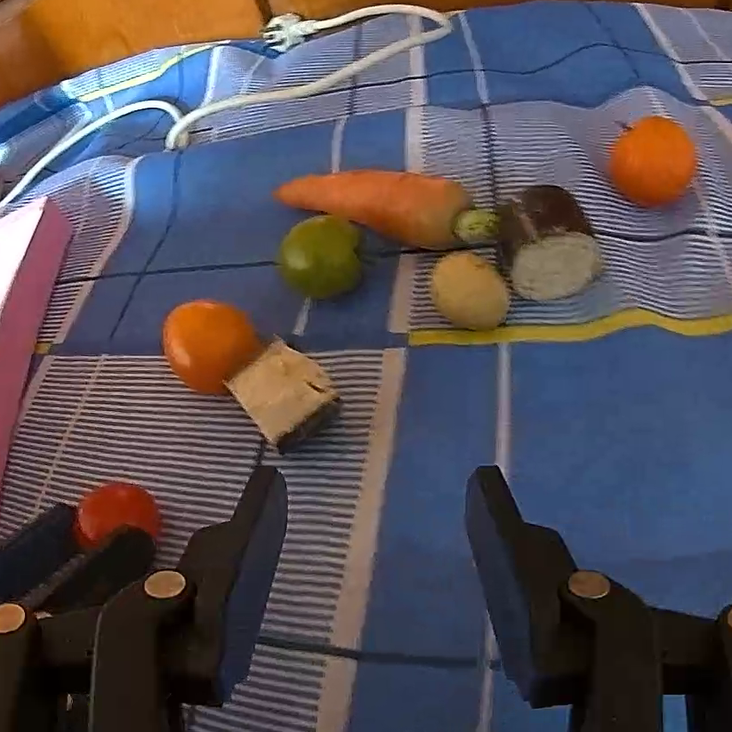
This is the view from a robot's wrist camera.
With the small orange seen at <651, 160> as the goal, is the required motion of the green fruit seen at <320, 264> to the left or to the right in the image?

right

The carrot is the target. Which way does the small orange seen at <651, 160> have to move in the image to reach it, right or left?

left

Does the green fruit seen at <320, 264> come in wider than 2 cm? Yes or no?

yes

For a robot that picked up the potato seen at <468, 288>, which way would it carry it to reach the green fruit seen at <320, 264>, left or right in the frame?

left

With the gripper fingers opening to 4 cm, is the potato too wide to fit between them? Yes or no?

no

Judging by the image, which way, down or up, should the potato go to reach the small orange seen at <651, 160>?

up

